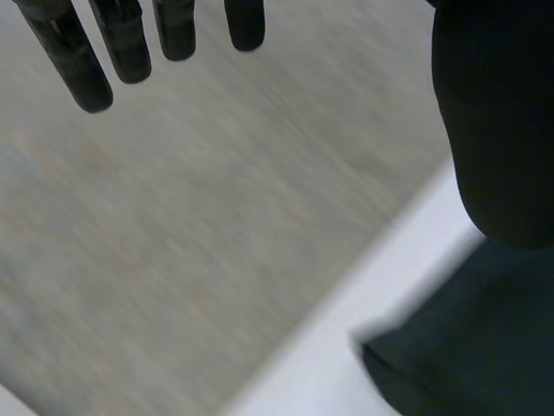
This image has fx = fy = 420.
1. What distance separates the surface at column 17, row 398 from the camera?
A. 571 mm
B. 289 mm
A.
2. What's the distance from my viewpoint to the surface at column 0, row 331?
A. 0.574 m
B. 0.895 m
A.
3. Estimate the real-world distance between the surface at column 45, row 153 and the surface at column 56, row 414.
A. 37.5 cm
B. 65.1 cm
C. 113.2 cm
A.
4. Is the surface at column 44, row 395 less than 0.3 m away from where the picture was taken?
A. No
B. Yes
A.
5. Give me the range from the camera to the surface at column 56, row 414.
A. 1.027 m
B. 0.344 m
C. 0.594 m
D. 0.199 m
C.
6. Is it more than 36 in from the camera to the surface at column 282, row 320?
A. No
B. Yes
A.
